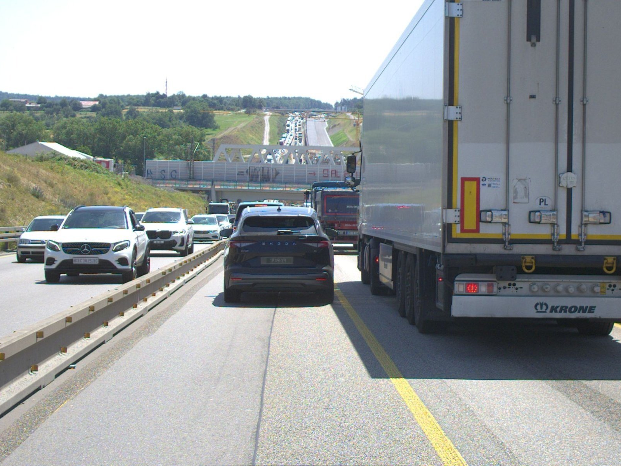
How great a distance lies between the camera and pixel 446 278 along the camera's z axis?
15731 mm

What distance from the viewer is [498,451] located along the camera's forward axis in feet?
28.1

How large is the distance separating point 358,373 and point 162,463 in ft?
15.6

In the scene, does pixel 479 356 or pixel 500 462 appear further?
pixel 479 356

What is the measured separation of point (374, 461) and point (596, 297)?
580 centimetres

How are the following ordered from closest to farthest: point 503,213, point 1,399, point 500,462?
point 500,462
point 1,399
point 503,213

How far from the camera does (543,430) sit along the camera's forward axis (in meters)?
9.52

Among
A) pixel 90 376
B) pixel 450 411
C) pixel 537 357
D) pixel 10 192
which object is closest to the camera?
pixel 450 411

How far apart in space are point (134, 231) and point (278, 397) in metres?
18.7

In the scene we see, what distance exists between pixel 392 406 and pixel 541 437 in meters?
1.57

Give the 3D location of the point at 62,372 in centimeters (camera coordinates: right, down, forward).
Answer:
(-217, 121, 1159)

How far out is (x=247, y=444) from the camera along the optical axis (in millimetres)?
8676

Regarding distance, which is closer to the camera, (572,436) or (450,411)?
(572,436)

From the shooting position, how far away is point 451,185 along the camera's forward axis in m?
13.5

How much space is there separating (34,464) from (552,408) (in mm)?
4348

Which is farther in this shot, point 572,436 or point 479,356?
point 479,356

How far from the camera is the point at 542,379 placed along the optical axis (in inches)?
488

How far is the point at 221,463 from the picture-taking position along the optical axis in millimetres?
8009

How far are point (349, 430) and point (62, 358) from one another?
3761 mm

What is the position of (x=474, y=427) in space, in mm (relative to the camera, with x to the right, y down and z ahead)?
(1178, 1384, 9533)

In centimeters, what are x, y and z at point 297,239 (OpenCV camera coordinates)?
(-21, 10, 2084)

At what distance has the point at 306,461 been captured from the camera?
8.08 metres

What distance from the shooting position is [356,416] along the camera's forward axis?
9915mm
